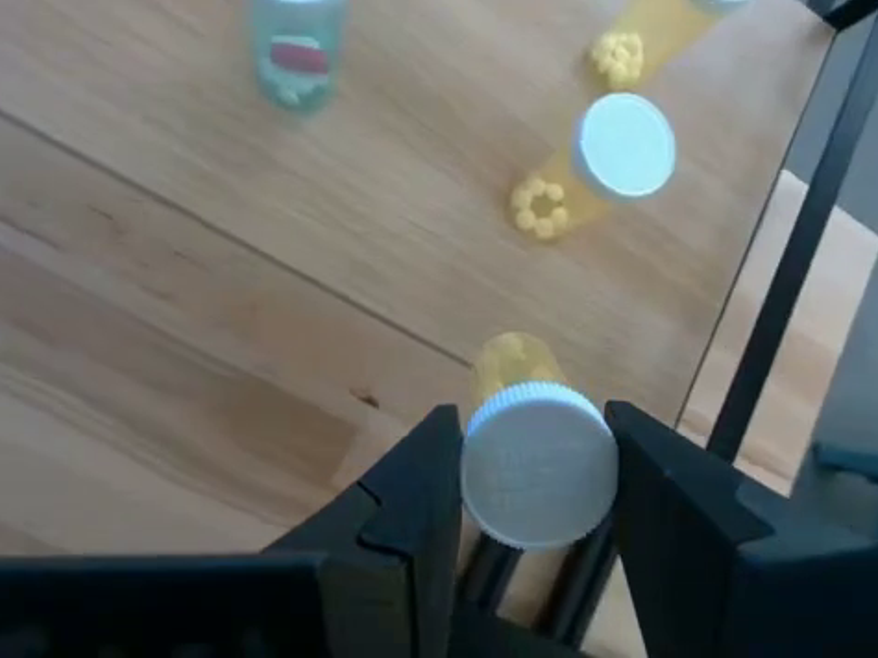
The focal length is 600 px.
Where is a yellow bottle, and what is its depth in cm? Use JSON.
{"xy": [609, 169], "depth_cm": 14.6}
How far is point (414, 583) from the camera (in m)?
0.06
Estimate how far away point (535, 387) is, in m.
0.10
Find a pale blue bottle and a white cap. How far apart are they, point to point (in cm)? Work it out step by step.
Pale blue bottle: pixel (296, 84), depth ≈ 17.9 cm
White cap: pixel (538, 464), depth ≈ 9.4 cm
Difference across the image ≈ 11.4 cm
Depth difference = 17.9 − 9.4 = 8.5 cm
Total distance = √(difference across the image² + depth difference²) = √(11.4² + 8.5²) = 14.2 cm
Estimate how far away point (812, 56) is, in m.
0.25
